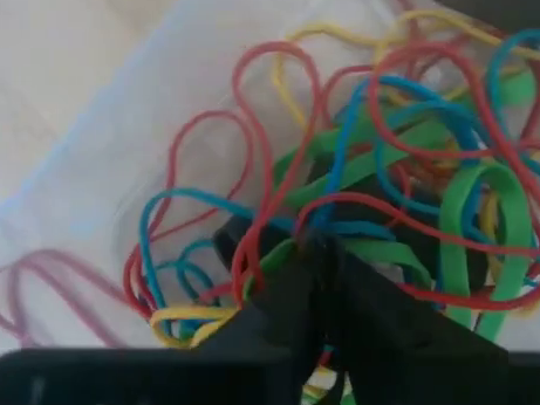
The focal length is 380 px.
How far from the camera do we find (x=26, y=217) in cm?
14.8

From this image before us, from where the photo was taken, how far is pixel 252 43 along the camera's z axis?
12.4cm

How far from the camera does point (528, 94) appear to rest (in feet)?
0.351

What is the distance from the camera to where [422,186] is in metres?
0.108

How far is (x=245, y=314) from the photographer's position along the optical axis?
0.213ft

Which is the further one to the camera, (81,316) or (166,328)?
(81,316)

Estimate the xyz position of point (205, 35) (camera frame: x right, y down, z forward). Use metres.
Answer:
(-0.021, -0.055, 0.126)

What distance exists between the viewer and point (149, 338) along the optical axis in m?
0.153

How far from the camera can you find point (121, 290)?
0.493ft

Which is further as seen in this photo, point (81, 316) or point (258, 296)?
point (81, 316)

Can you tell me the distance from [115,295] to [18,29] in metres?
0.101

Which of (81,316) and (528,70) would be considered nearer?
(528,70)

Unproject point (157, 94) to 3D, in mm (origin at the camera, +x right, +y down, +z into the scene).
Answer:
(-39, -37, 132)

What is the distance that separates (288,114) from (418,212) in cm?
5.2

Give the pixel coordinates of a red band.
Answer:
[251,241]

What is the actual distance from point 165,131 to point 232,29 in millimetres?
41

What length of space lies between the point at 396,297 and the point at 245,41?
0.307ft

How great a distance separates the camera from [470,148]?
0.103m
